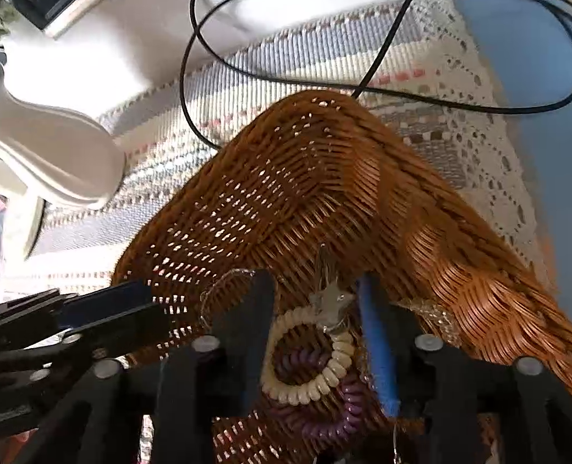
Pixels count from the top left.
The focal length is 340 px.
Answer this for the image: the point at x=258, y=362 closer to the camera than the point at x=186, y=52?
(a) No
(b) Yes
b
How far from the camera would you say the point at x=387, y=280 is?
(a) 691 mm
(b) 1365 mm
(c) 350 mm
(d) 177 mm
d
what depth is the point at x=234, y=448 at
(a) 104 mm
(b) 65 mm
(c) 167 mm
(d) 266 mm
c
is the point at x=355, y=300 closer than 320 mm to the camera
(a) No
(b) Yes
b
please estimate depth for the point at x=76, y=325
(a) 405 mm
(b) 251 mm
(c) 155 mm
c
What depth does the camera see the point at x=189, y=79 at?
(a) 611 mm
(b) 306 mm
b
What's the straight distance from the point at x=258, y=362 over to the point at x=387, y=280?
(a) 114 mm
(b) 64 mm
a
